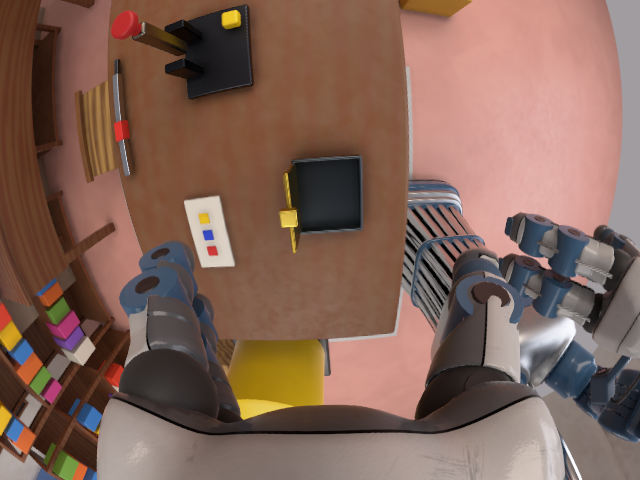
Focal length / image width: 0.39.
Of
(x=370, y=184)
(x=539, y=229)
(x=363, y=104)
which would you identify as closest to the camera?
(x=539, y=229)

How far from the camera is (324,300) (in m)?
0.54

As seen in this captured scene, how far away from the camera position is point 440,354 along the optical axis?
0.200 ft

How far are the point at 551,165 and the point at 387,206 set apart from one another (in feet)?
5.39

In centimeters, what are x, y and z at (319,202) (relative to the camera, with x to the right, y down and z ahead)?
(-0.1, -6.6, 44.1)

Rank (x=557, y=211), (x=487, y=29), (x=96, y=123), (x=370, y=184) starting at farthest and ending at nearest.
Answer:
1. (x=557, y=211)
2. (x=487, y=29)
3. (x=96, y=123)
4. (x=370, y=184)

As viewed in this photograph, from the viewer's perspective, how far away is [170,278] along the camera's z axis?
0.07 meters

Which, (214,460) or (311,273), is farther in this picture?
(311,273)

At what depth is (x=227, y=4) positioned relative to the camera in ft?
0.93

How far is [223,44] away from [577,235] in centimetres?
49.3

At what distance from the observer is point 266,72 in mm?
347

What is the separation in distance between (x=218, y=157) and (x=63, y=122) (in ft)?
6.14

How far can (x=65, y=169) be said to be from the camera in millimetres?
1117

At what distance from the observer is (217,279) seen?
1.701 ft

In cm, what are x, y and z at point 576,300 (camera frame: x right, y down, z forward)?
(15.2, 3.6, 9.0)

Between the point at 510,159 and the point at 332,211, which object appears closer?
the point at 332,211

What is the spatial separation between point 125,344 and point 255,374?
2.03 meters

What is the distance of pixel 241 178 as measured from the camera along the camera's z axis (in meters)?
0.43

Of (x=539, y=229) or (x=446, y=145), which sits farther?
(x=446, y=145)

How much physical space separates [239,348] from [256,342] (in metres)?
0.09

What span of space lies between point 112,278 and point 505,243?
2.91 m

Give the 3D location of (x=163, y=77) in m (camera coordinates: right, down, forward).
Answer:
(-0.292, -0.303, 0.336)

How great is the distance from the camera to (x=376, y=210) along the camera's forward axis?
0.45 m
